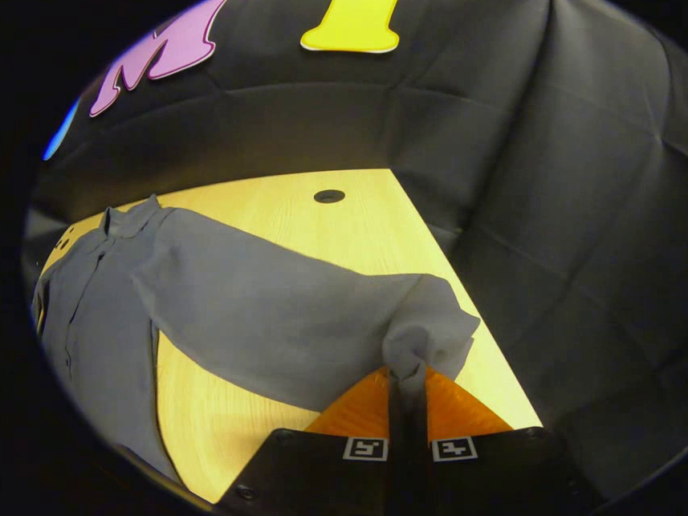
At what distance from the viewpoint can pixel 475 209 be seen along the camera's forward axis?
1.636ft

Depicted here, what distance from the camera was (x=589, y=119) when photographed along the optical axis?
0.203m

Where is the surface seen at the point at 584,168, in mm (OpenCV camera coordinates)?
(365, -169, 248)

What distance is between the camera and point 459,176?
48.4 centimetres

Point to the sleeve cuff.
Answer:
(424,341)

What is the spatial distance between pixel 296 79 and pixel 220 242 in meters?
0.335

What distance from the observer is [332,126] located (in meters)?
0.441

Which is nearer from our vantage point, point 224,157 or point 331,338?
point 331,338

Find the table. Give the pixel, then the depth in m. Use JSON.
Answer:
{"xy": [335, 229], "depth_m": 0.354}

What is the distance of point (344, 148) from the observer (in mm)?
490

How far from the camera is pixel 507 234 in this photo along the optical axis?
1.359 ft

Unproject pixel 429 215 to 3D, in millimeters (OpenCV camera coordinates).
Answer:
(195, -114, 569)

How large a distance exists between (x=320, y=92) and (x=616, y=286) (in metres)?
0.634

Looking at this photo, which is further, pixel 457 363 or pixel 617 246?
pixel 617 246

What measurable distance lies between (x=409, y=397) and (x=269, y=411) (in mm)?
114

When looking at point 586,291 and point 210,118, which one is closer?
point 586,291

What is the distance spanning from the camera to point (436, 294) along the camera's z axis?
0.651ft

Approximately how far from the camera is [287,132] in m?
0.442

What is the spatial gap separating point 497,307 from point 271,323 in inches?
17.96
